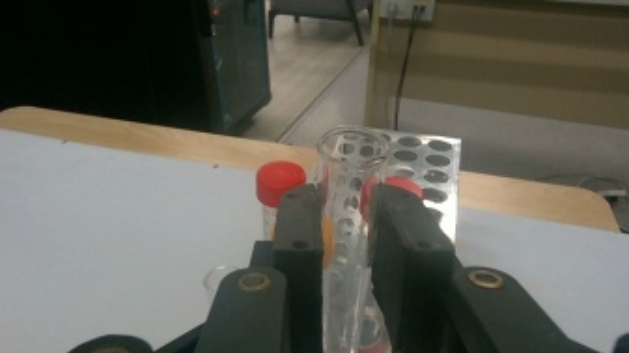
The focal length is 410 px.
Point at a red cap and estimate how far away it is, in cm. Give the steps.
Position in the image: (280, 174)
Opposite edges: (258, 196), (295, 164)
Size in the image = √((295 - 258)² + (196 - 164)²) = 49 px
Physical size ≈ 2.1 cm
Depth = focal length × physical size / size in the image = 410 × 2.1 / 49 = 17.6 cm
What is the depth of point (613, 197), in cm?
157.2
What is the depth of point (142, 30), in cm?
133.2
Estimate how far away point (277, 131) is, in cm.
199.6
